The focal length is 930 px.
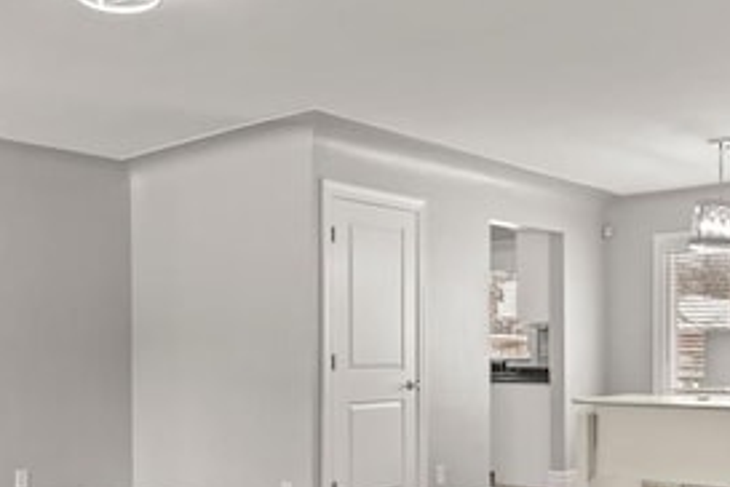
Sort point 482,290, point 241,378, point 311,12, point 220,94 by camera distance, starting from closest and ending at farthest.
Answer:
1. point 311,12
2. point 220,94
3. point 241,378
4. point 482,290

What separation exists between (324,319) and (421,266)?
96 cm

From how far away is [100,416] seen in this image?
19.7ft

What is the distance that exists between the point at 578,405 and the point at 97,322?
3216 millimetres

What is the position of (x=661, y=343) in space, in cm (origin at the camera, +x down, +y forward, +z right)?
(83, 773, 238)

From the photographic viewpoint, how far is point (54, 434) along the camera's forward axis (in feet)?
18.8

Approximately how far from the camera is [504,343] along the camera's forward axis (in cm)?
847

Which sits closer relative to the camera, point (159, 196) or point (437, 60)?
point (437, 60)

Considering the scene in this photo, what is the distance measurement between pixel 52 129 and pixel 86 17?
1.93m

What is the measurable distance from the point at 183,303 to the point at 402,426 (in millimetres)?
1611

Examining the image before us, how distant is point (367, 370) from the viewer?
5.59 metres

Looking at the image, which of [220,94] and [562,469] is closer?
[220,94]

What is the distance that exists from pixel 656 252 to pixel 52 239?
4779mm

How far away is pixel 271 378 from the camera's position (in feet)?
17.7

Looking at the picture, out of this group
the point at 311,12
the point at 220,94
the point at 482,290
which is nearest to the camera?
the point at 311,12

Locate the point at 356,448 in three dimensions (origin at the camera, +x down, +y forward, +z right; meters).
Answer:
(1.22, 5.46, -0.05)

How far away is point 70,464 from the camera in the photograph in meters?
5.80

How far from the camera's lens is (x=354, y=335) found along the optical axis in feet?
18.1

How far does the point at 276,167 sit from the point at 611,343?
3834mm

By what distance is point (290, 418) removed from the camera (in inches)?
208

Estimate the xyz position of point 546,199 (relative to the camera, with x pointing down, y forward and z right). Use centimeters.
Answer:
(-32, 740, 138)

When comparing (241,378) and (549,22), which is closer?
(549,22)

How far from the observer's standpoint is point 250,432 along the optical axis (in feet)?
18.0
